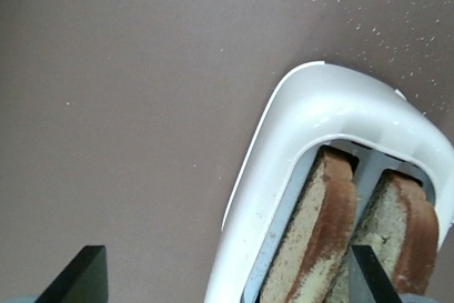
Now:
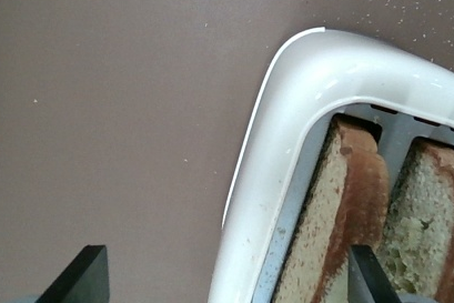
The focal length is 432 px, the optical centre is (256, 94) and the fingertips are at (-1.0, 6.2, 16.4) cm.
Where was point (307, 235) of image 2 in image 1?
[292, 240]
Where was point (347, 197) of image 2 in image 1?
[323, 214]
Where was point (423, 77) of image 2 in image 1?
[396, 122]
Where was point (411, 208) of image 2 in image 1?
[376, 225]
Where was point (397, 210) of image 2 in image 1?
[367, 226]
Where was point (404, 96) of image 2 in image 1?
[378, 136]
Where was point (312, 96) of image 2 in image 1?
[305, 129]
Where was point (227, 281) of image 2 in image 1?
[224, 272]
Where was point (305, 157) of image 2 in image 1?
[296, 177]
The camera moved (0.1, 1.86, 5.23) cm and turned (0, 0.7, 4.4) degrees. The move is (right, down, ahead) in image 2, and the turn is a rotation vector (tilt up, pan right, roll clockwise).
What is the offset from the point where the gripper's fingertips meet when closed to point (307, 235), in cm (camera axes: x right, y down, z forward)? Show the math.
Same point in image 1: (292, 240)
Lens distortion: small
With the camera's turn undone = (292, 240) rotated by (0, -0.7, -4.4) degrees = (298, 237)
Disparity in x = 298 - 307 = -9 px, too small to triangulate
Depth ~ 19.6 cm
Right of the camera = (x - centre x) * depth / focal length = (307 - 256) * 19.6 / 432 = 2.3 cm
Down from the camera = (y - centre y) * depth / focal length = (235 - 94) * 19.6 / 432 = 6.4 cm
From the fingertips = (right, down, depth) - fingertips = (2.3, 6.4, 19.6) - (-1.0, 6.2, 16.4) = (3.3, 0.2, 3.2) cm
Between the fingers? no
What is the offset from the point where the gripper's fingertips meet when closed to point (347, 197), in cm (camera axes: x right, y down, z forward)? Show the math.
Same point in image 1: (323, 214)
Lens distortion: small
With the camera's turn undone = (323, 214) rotated by (0, -0.7, -4.4) degrees = (327, 208)
Disparity in x = 327 - 347 = -20 px
Pixels from centre = 327 - 256 = 71 px
Depth = (focal length * move right - pixels from centre * move ahead) / disparity = (432 * 0.1 - 71 * 5.23) / (-20) = (43.2 - 371.33) / (-20) = -328.13 / (-20) = 16.4 cm
Right of the camera = (x - centre x) * depth / focal length = (347 - 256) * 16.4 / 432 = 3.5 cm
Down from the camera = (y - centre y) * depth / focal length = (197 - 94) * 16.4 / 432 = 3.9 cm
From the fingertips = (right, down, depth) - fingertips = (3.5, 3.9, 16.4) - (-1.0, 6.2, 16.4) = (4.5, -2.3, 0.0) cm
Between the fingers? no
